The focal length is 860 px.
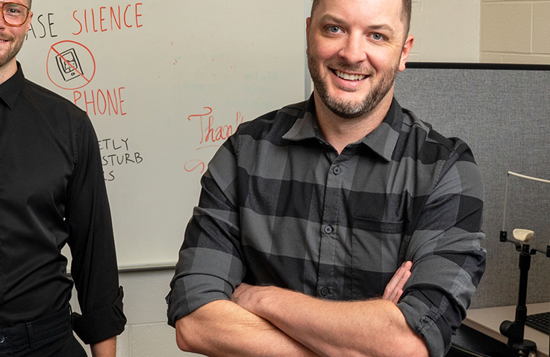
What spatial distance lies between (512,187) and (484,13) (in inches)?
43.0

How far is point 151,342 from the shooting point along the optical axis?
3.26m

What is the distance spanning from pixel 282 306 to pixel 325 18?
1.52ft

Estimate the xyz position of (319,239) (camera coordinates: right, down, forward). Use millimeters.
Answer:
(72, 98, 1366)

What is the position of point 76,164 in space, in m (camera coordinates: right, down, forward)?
(-0.46, -0.03, 2.02)

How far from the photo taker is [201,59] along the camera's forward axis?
10.5 feet

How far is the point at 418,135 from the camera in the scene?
1415 millimetres

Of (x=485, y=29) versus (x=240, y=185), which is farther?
(x=485, y=29)

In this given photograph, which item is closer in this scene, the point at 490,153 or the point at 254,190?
the point at 254,190

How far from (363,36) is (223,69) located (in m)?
1.92

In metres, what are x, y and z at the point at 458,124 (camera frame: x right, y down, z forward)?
(0.59, -0.17, 2.73)

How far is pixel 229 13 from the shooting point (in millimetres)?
3234

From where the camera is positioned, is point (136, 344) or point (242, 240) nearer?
point (242, 240)

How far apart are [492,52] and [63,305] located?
2228mm

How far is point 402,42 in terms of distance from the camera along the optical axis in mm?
1403

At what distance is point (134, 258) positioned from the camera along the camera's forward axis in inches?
125

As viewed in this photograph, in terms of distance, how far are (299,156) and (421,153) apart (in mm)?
199

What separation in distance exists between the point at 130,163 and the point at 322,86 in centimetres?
187

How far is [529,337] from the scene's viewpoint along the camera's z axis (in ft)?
8.12

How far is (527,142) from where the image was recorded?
274cm

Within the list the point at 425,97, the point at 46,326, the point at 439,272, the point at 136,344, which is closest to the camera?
the point at 439,272

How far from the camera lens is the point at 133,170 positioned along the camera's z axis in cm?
316

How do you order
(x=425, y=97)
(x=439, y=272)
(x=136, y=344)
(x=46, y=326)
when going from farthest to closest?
(x=136, y=344)
(x=425, y=97)
(x=46, y=326)
(x=439, y=272)
